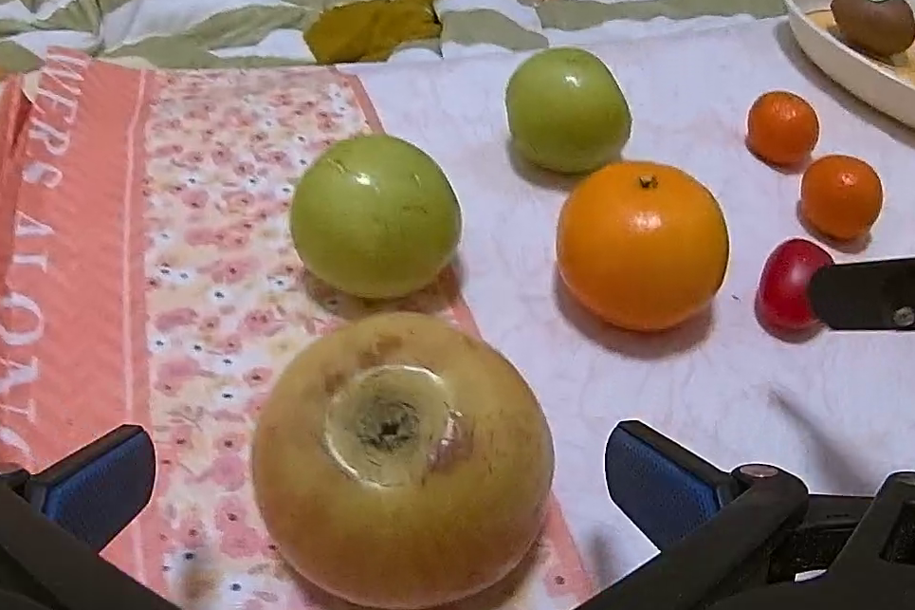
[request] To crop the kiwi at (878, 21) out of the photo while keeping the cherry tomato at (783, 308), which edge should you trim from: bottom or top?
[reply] Top
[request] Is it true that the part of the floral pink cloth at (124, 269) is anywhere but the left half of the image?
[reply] No
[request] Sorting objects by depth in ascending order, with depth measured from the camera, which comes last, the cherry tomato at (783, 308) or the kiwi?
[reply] The kiwi
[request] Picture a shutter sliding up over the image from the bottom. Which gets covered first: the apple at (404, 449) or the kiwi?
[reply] The apple
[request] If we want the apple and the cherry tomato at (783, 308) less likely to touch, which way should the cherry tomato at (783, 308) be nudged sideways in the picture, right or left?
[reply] Right
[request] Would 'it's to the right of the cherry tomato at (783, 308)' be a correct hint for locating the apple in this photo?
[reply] No
